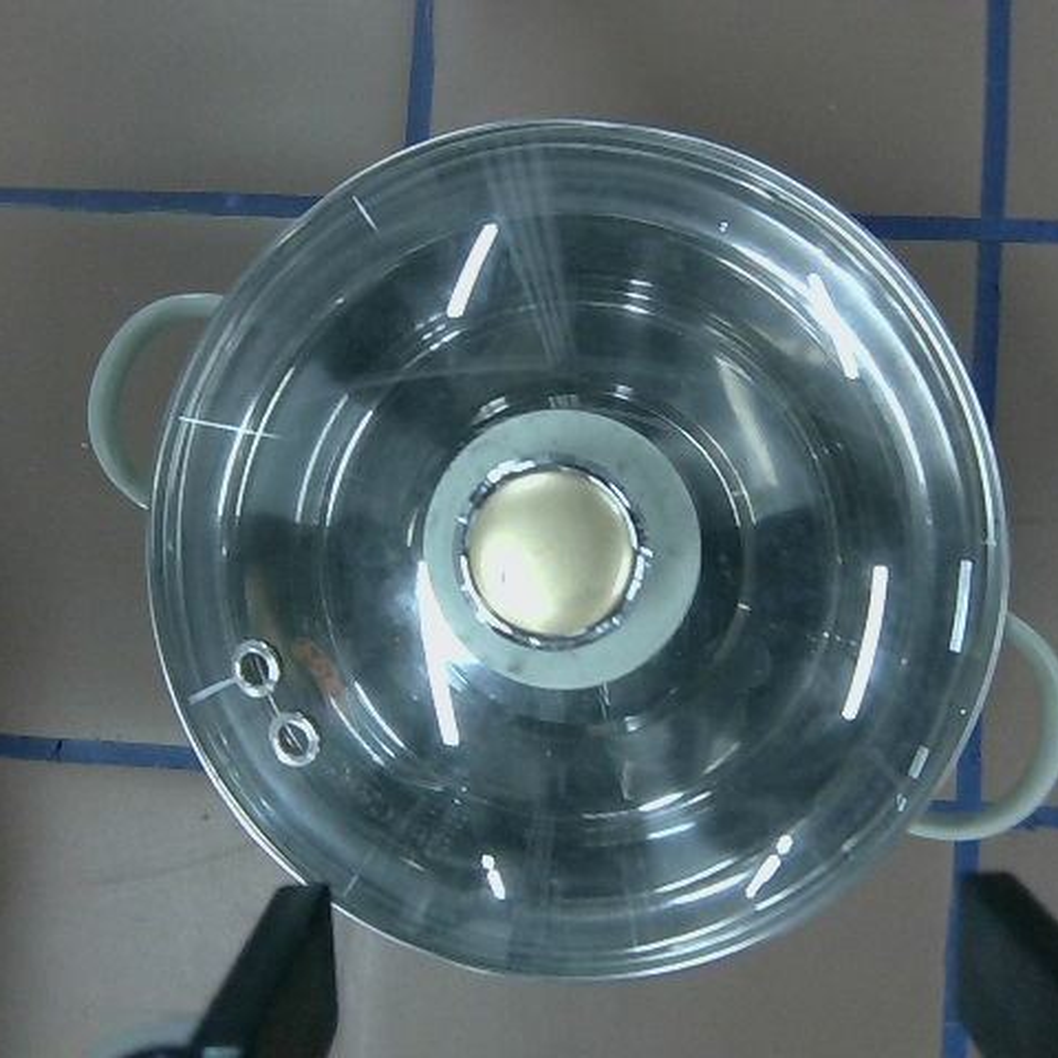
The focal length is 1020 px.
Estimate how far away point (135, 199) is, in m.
0.44
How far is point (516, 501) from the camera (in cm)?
23.3
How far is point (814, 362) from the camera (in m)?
0.32
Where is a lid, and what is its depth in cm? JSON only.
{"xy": [580, 560], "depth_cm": 23.1}
